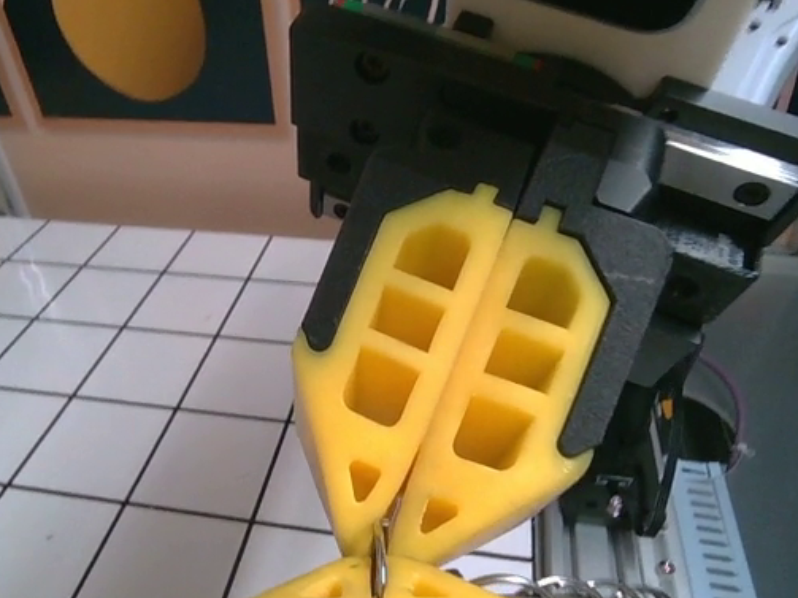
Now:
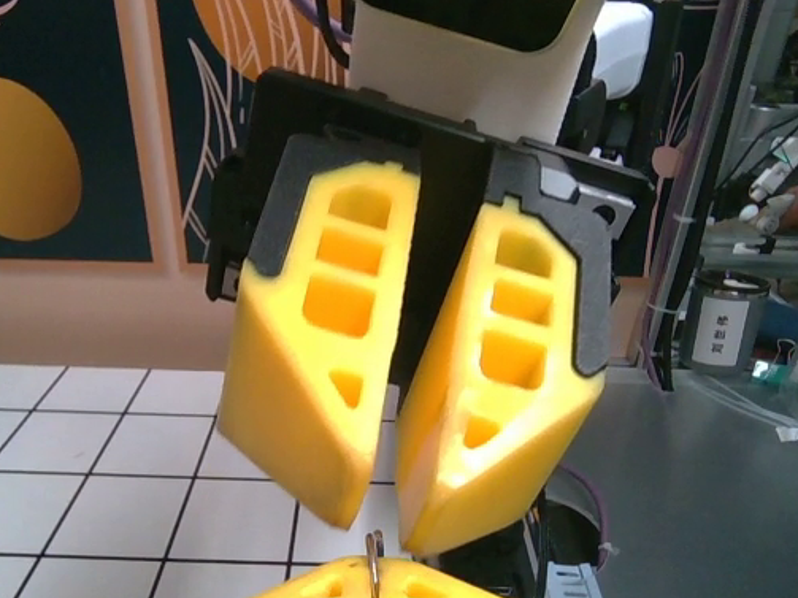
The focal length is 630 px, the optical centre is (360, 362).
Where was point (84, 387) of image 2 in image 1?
[211, 251]
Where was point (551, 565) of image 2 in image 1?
[678, 462]
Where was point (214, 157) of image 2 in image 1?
[342, 7]
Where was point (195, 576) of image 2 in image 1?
hidden
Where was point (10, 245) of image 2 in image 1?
[138, 105]
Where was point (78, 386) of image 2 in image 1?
[205, 249]
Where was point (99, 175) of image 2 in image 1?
[223, 29]
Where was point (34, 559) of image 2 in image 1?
[170, 410]
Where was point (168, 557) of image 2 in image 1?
[291, 419]
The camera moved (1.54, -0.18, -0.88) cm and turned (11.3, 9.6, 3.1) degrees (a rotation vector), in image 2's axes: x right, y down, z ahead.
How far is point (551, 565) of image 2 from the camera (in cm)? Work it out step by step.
Same point in image 1: (678, 462)
Lens distortion: small
With the camera's turn undone = (678, 462) rotated by (-11.3, -9.6, -3.1) degrees = (574, 569)
Parallax in x = 574 − 551 = 23 px
Pixels from centre = 574 − 360 = 214 px
Depth = (focal length × move right − pixels from centre × move ahead) ÷ parallax = (630 × 1.54 − 214 × (-0.88)) ÷ 23 = (970.2 − (-188.32)) ÷ 23 = 1158.52 ÷ 23 = 50.4 cm
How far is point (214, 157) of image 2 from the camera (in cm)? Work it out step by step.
Same point in image 1: (342, 7)
Lens distortion: small
With the camera's turn undone = (342, 7) rotated by (-11.3, -9.6, -3.1) degrees = (226, 155)
Parallax in x = 226 − 214 = 12 px
Pixels from centre = 226 − 360 = -134 px
Depth = (focal length × move right − pixels from centre × move ahead) ÷ parallax = (630 × 1.54 − (-134) × (-0.88)) ÷ 12 = (970.2 − 117.92) ÷ 12 = 852.28 ÷ 12 = 71.0 cm
